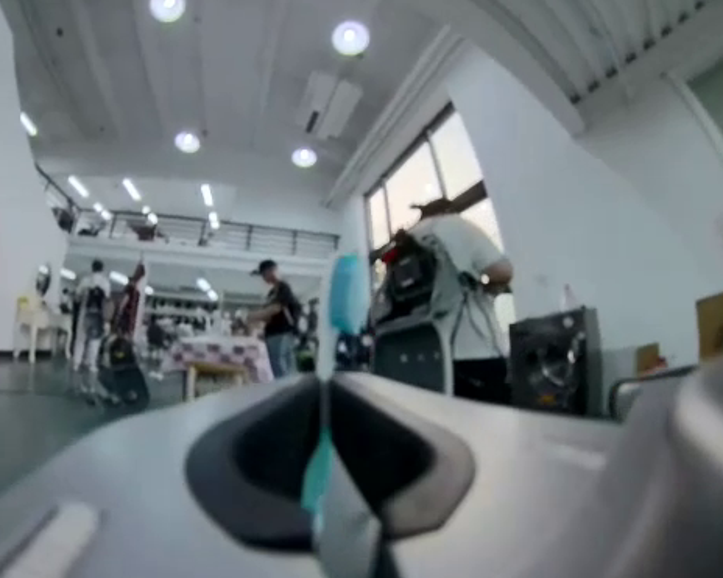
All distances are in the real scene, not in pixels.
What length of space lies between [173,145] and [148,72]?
2.032m

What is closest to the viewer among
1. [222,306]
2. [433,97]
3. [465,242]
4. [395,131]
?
[465,242]

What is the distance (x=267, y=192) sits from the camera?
5.521 m

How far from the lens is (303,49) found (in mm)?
2916

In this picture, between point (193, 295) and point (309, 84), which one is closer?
point (309, 84)

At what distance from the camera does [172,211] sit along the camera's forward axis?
4395mm

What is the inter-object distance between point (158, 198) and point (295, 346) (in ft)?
18.166

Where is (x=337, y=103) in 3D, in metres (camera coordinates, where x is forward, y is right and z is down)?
(3.828, -0.365, -3.696)

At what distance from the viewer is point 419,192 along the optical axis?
431.8cm

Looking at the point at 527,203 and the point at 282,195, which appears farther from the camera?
the point at 282,195

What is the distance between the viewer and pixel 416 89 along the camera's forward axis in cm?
322.0

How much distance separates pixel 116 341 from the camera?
151.1 cm

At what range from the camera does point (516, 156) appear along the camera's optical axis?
2.250 metres

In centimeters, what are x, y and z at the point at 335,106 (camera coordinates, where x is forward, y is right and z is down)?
(388.9, -40.4, -367.2)

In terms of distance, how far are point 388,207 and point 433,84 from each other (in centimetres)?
273.0

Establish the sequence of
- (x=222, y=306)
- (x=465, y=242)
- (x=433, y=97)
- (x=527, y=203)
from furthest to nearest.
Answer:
(x=222, y=306), (x=433, y=97), (x=527, y=203), (x=465, y=242)

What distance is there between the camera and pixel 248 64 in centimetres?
294.7

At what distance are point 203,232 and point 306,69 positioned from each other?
173.67 inches

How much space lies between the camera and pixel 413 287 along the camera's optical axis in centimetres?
94.5

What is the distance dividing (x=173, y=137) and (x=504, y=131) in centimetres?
703.2

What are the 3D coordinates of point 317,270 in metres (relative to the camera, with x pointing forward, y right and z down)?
(5.958, -1.138, -0.475)

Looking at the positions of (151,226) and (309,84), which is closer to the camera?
(309,84)

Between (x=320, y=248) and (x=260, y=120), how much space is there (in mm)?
3645
